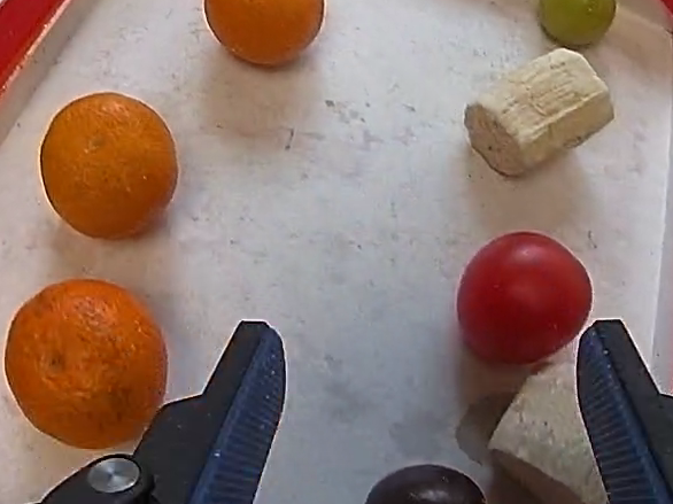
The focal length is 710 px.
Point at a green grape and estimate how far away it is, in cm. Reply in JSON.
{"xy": [575, 5], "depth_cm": 22.4}
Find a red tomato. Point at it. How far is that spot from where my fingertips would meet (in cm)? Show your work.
Where the fingertips would meet: at (426, 339), depth ≈ 13.1 cm
Red tomato: at (524, 291), depth ≈ 16.0 cm
Ahead = object depth − fingertip depth = 16.0 − 13.1 = 2.9 cm
Right of the fingertips ≈ 2.2 cm
Down from the fingertips ≈ -0.4 cm
Total distance = √(ahead² + right² + down²) = √(2.9² + 2.2² + (-0.4)²) = 3.7 cm
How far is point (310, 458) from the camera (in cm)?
15.3
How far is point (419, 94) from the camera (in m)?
0.214
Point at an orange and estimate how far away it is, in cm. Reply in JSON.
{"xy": [84, 353], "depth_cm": 12.4}
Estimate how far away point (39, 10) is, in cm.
17.6
